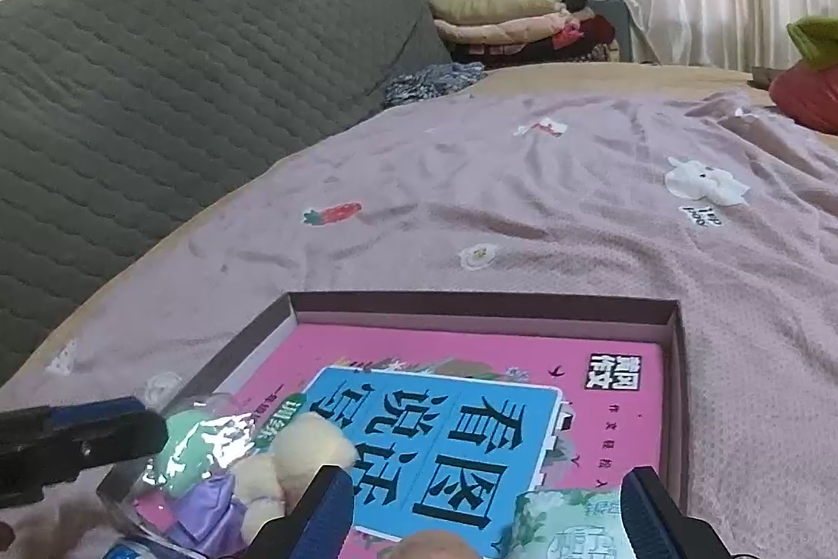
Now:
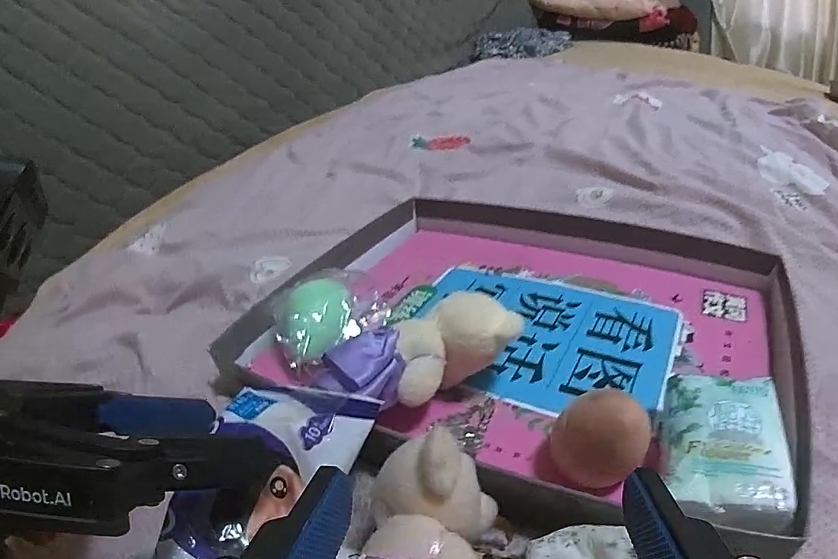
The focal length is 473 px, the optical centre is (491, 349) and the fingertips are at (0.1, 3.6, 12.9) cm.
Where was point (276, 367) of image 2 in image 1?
[147, 511]
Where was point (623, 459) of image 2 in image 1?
out of view
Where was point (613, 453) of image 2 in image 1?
out of view
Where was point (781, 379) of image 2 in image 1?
[670, 467]
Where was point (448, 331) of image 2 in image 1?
[280, 471]
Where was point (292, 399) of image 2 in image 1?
[149, 553]
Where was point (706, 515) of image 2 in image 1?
out of view
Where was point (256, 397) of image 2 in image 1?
[123, 550]
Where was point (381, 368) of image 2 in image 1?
[217, 520]
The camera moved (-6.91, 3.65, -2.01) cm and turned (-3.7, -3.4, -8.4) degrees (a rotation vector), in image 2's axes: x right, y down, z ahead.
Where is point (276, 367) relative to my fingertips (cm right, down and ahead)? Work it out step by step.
Match in image 1: (147, 511)
Lens distortion: too large to triangulate
Estimated depth ≈ 26.1 cm
Right of the camera ≈ -12.8 cm
Down from the camera ≈ 1.1 cm
Offset = (right, down, depth) − fingertips = (-12.8, 1.1, 26.1) − (0.1, 3.6, 12.9) = (-12.9, -2.5, 13.2) cm
Between the fingers? no
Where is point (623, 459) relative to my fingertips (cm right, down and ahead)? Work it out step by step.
Match in image 1: out of view, so can't triangulate
Estimated depth ≈ 17.1 cm
Right of the camera ≈ 5.0 cm
Down from the camera ≈ 4.2 cm
Offset = (right, down, depth) − fingertips = (5.0, 4.2, 17.1) − (0.1, 3.6, 12.9) = (4.9, 0.6, 4.2) cm
Between the fingers? no
